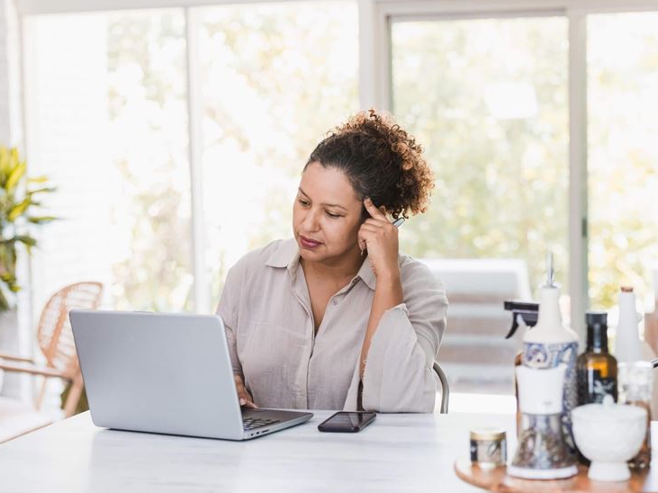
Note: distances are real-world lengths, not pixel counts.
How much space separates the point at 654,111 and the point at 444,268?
116 centimetres

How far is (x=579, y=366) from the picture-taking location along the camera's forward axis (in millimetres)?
1477

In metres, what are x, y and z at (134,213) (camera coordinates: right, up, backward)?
(-1.00, 0.17, -5.03)

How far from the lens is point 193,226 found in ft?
15.7

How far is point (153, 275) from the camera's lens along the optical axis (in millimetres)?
4983

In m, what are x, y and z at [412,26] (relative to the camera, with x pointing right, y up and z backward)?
(0.39, 1.02, -4.50)

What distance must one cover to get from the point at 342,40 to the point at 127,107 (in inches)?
47.9

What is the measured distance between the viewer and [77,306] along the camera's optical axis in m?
4.30

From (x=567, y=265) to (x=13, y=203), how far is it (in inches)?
103

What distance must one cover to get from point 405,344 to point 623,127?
2.54 m

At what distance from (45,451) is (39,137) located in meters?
3.45

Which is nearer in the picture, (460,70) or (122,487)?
(122,487)

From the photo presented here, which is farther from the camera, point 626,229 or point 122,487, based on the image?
point 626,229

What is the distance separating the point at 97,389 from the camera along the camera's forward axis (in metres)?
1.95

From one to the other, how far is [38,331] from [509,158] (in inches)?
87.3

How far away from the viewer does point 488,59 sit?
4.41 meters

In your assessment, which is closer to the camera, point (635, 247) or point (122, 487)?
point (122, 487)

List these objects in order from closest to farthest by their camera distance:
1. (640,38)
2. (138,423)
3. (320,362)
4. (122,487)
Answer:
(122,487)
(138,423)
(320,362)
(640,38)

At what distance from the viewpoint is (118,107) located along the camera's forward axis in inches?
199

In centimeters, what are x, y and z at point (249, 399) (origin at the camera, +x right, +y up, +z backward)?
(-18, -35, -221)

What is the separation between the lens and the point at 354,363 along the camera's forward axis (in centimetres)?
231

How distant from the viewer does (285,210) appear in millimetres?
4752

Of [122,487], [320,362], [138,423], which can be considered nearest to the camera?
[122,487]
